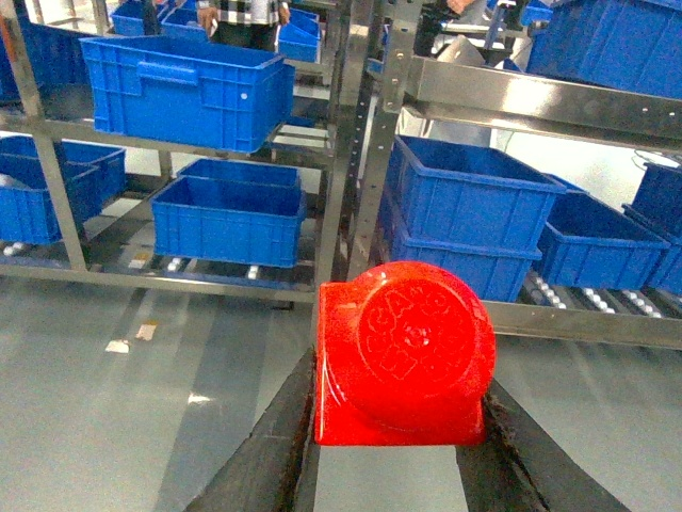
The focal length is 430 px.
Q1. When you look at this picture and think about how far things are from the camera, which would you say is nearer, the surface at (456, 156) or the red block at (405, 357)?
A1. red block at (405, 357)

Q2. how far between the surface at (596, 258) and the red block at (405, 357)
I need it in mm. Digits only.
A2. 1423

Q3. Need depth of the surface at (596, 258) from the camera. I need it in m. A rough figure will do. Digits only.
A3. 1.28

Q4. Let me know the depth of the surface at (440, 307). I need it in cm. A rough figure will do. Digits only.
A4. 7

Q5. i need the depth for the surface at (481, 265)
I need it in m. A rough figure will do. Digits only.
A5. 1.07

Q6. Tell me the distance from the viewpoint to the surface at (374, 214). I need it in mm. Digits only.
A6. 1094

